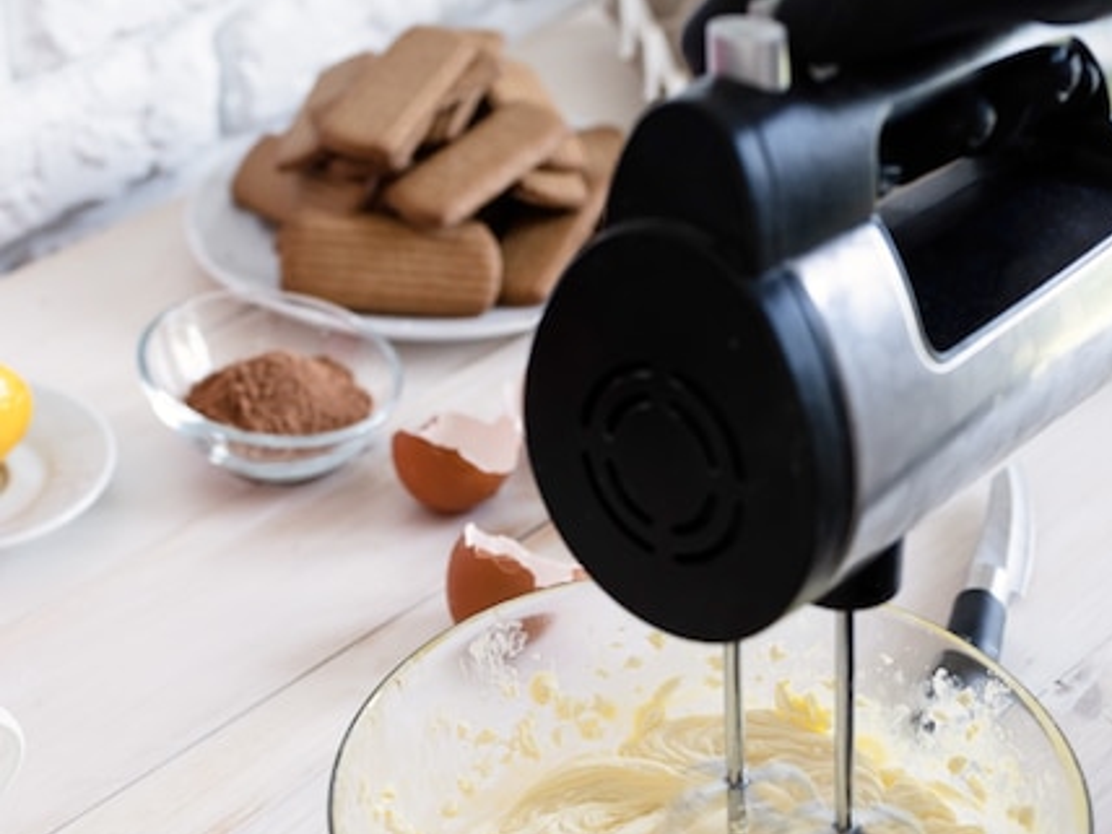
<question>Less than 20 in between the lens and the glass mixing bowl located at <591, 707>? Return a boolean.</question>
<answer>false</answer>
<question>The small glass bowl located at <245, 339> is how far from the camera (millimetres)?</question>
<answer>Around 1274 mm.</answer>
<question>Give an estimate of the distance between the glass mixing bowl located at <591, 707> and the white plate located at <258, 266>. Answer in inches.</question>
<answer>approx 13.7 in</answer>
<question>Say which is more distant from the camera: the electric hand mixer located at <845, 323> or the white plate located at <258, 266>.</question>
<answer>the white plate</answer>
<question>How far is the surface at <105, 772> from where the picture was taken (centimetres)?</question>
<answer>It's 108.8 cm away.</answer>
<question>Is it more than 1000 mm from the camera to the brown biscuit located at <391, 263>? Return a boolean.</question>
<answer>true</answer>
